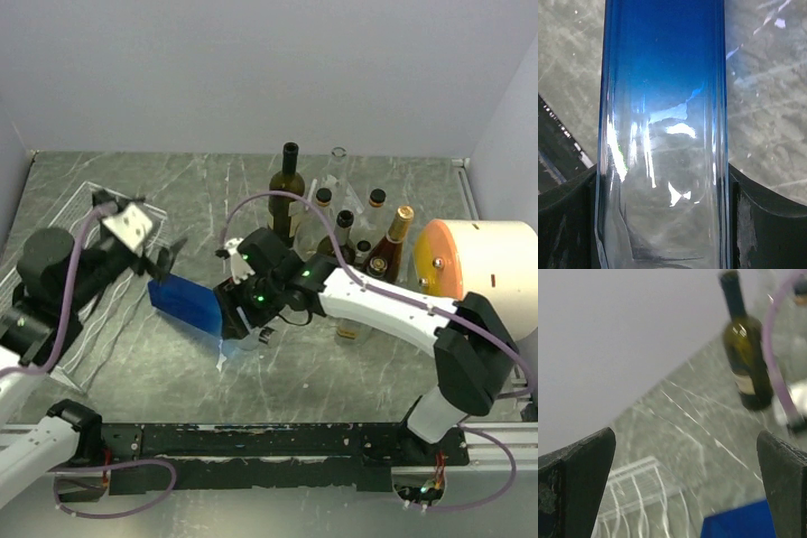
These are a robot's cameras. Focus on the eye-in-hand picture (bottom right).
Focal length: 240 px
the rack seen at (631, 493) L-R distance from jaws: Left: 127 millimetres.
